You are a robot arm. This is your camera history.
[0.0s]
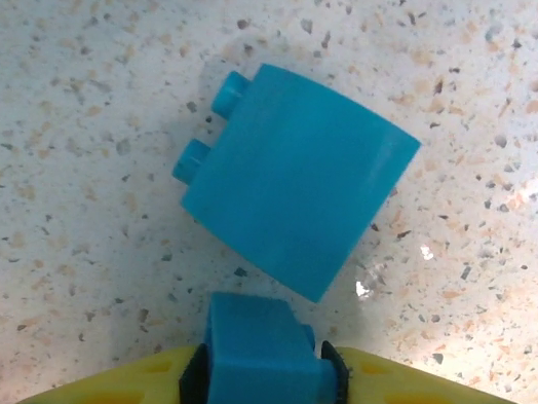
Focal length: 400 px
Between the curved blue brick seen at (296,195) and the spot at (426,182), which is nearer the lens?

The curved blue brick seen at (296,195)

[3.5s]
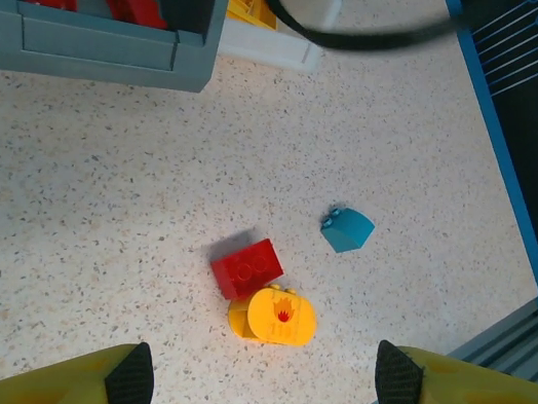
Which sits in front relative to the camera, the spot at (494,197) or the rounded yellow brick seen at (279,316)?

The rounded yellow brick seen at (279,316)

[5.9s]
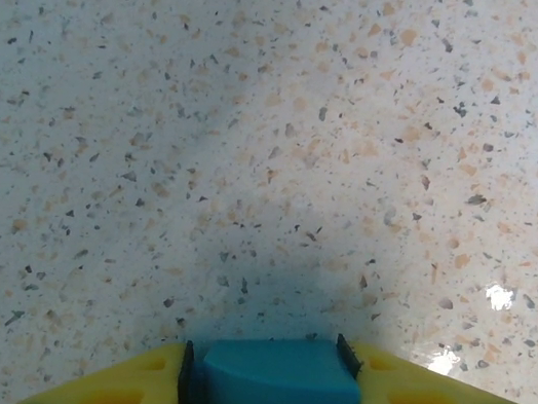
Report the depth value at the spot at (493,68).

Roughly 10.3 cm

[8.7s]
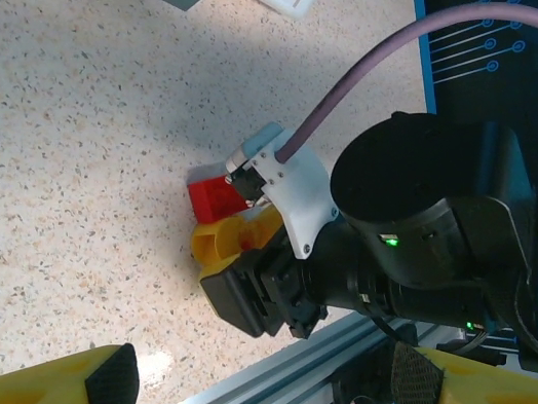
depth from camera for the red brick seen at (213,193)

Roughly 30.9 cm

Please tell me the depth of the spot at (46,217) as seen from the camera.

Roughly 24.0 cm

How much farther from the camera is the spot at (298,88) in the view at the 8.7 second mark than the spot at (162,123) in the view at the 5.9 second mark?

33.4 cm

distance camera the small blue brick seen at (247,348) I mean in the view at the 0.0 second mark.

Roughly 7.4 cm

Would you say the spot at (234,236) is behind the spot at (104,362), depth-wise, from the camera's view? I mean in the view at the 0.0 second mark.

No

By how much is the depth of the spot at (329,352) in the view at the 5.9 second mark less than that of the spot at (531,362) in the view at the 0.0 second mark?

2.0 cm

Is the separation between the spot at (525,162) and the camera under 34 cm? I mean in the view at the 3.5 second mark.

No

